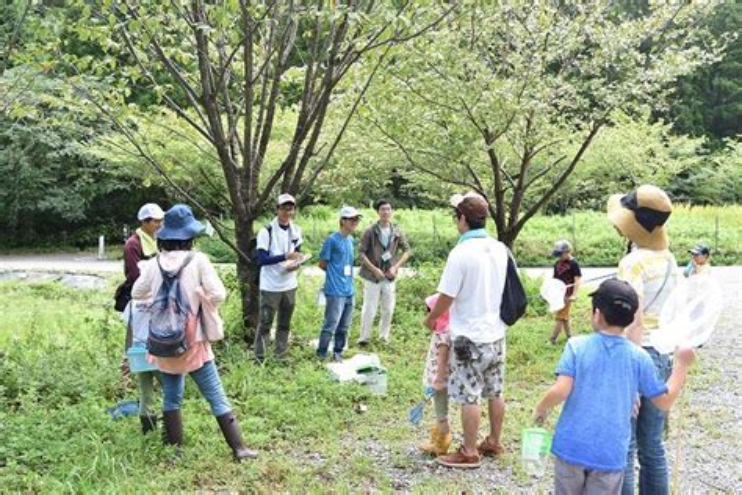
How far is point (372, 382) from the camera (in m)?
6.34
